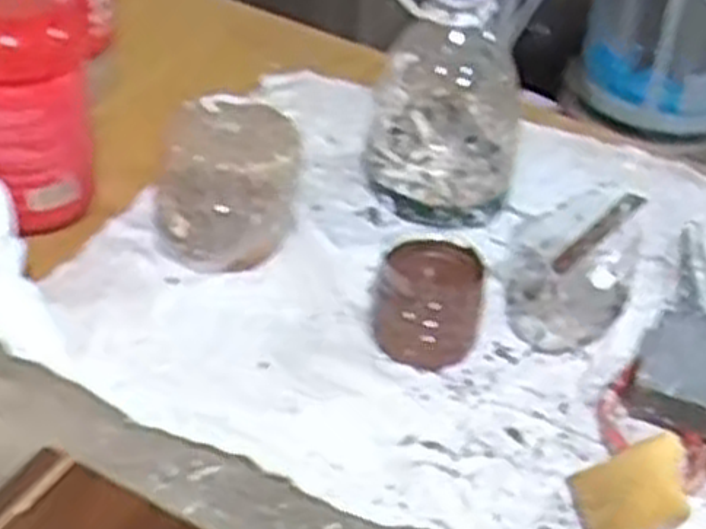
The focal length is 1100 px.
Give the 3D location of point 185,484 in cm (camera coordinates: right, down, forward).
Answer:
(-8.3, 10.9, 55.3)

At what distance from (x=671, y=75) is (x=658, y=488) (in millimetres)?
1433

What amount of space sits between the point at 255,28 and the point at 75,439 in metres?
0.52

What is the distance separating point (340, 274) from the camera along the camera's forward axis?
0.69 meters

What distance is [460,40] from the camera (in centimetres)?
72.6

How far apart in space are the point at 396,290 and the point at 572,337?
117mm

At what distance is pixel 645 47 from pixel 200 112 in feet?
4.30

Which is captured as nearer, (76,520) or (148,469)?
(76,520)

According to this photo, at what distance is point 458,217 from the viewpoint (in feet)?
2.46

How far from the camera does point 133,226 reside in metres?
0.72

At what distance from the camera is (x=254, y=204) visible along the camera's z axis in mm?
673

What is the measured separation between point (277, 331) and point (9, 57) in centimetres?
22.6

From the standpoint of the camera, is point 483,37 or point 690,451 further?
point 483,37

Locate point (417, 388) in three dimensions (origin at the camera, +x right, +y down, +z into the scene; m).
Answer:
(0.037, 0.070, 0.626)

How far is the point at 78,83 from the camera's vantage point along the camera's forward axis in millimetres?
685

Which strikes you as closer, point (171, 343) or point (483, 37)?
point (171, 343)

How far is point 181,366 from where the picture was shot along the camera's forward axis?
62.3 centimetres

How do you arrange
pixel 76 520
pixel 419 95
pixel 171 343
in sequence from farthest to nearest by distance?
pixel 419 95 > pixel 171 343 > pixel 76 520

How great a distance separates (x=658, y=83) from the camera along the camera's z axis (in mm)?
1871

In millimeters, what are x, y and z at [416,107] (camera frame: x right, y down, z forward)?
(42, -103, 720)

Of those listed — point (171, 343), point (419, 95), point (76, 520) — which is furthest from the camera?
point (419, 95)

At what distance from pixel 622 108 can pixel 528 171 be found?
3.652ft

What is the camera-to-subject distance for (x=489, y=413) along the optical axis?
61.4cm
